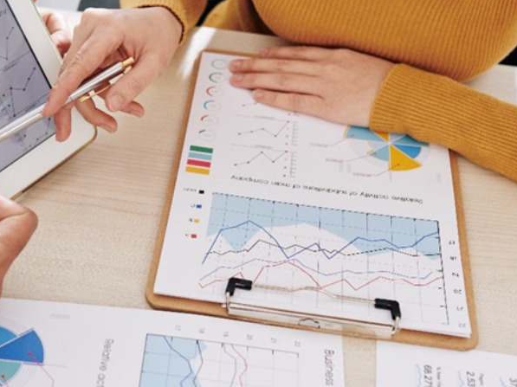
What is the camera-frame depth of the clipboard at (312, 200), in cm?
70.4
